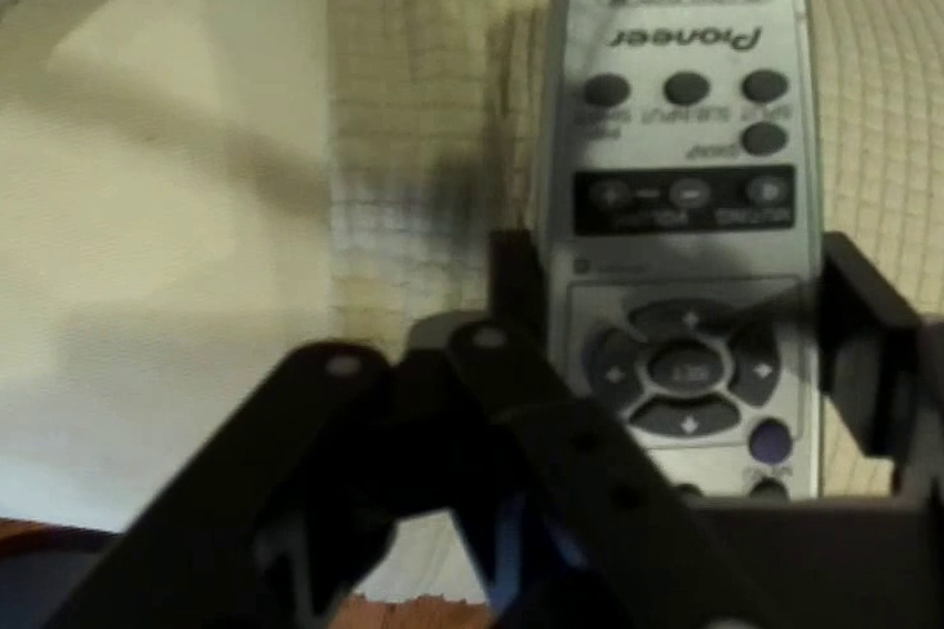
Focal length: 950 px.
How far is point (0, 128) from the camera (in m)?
0.20
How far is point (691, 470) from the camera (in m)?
0.15
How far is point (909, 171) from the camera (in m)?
0.24
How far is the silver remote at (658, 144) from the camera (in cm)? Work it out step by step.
Real size ~ 4.3 cm
Opposite edges: (544, 144), (818, 145)
Size in the image = sqrt((818 - 544)**2 + (145 - 144)**2) = 274 px
Distance = focal length * real size / size in the image = 950 * 4.3 / 274 = 14.9 cm
